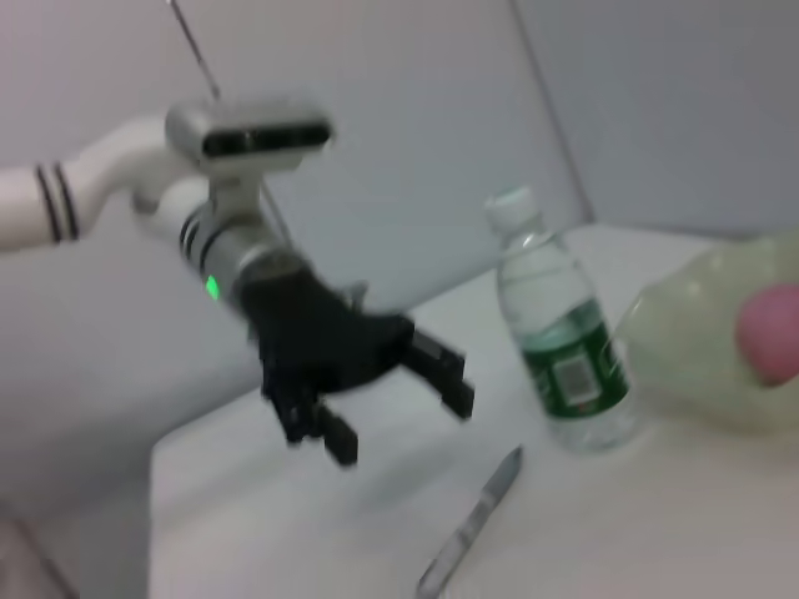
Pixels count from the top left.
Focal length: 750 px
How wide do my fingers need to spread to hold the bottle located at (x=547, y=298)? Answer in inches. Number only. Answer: 2.2
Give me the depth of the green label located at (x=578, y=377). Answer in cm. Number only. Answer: 46.9
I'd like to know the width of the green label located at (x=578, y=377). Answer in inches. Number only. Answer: 2.1
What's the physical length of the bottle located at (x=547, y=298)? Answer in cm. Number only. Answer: 17.5
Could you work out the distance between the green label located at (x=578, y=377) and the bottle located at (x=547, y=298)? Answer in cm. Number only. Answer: 5.3
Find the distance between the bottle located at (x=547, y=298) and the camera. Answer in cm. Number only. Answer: 46.2
